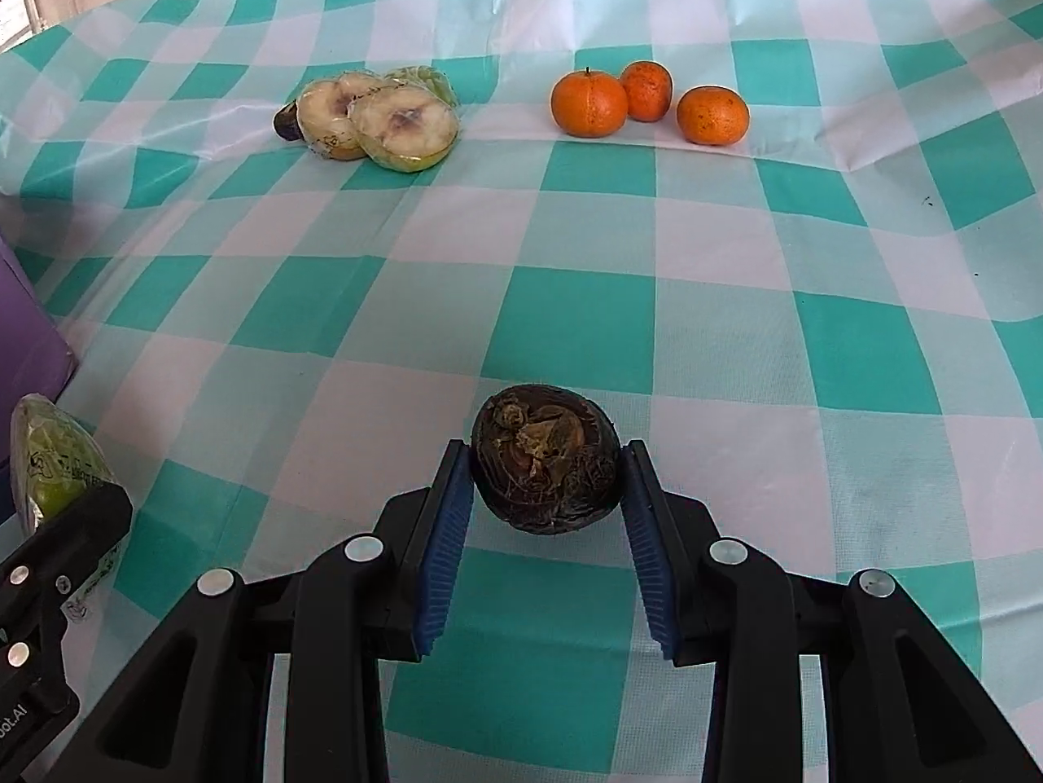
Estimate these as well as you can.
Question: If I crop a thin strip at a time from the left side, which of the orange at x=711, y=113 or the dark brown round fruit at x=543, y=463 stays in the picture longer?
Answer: The orange

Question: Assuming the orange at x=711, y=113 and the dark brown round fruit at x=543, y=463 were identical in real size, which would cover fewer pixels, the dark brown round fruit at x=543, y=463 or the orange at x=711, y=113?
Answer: The orange

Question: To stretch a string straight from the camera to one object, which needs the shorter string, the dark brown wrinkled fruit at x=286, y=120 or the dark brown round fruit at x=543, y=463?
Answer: The dark brown round fruit

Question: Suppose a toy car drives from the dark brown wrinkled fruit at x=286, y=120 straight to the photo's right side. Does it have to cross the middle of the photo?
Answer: Yes

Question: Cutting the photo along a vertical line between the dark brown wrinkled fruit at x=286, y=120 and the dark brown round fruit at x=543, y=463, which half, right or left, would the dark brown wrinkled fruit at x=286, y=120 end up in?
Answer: Left

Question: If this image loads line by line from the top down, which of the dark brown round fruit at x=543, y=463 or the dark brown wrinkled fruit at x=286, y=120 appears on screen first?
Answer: The dark brown wrinkled fruit

